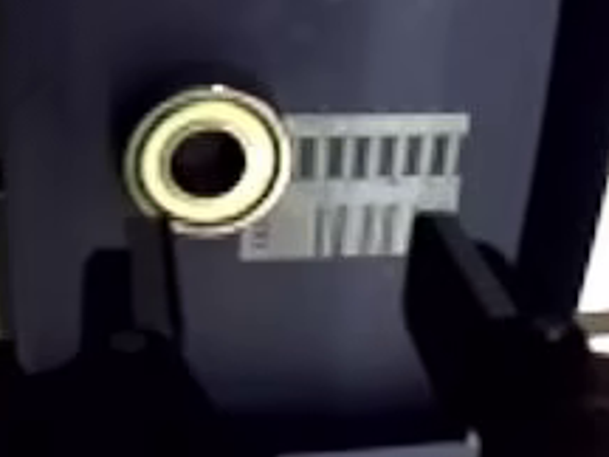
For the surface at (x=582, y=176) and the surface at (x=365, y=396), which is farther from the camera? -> surface at (x=365, y=396)
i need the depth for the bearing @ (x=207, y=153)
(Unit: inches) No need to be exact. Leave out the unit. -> 9
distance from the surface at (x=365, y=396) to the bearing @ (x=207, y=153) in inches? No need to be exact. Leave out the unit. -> 3
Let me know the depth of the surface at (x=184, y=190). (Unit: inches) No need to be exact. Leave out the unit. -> 9
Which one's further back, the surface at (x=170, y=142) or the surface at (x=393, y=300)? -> surface at (x=393, y=300)
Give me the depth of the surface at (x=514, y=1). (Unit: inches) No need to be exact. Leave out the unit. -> 9
